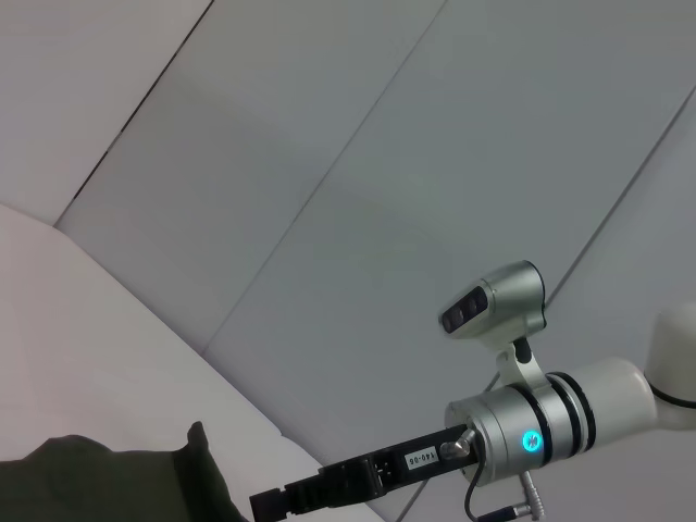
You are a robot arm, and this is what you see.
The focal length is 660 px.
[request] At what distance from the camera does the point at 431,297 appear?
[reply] 36.0 inches.
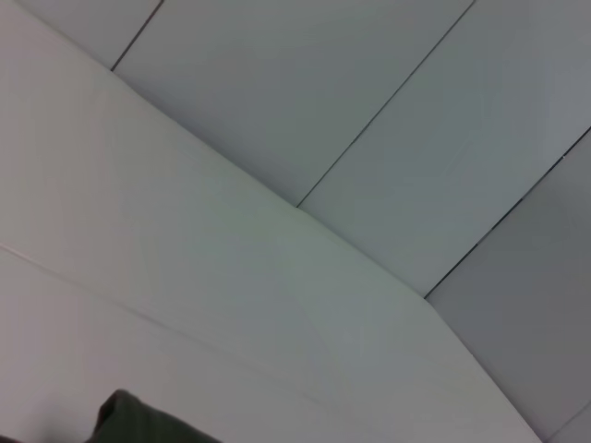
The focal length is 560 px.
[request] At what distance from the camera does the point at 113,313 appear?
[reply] 13.2 inches.
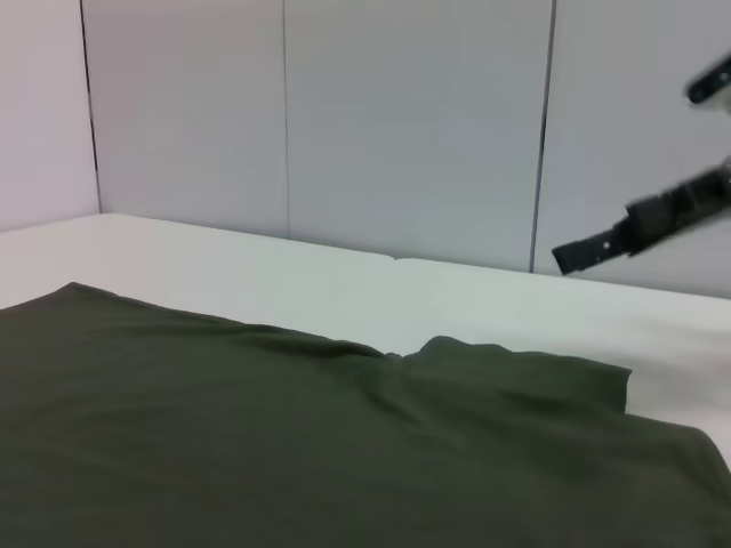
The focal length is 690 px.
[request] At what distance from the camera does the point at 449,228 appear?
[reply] 38.5 inches.
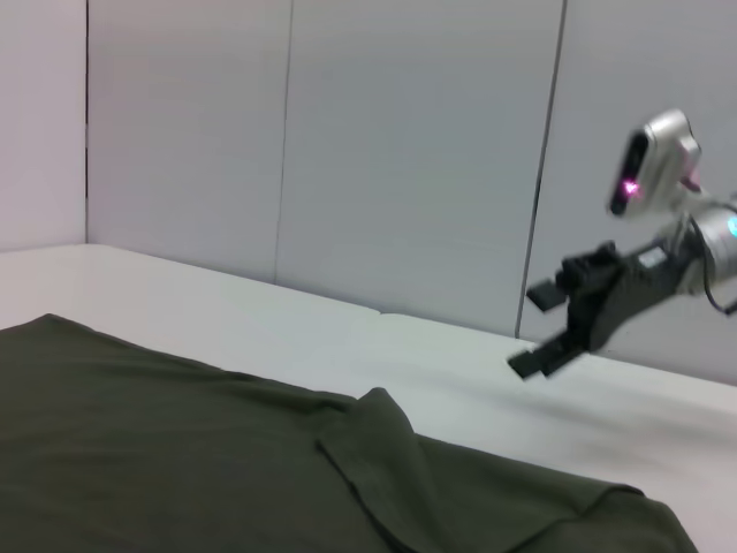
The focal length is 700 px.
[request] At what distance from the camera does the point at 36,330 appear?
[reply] 30.3 inches.
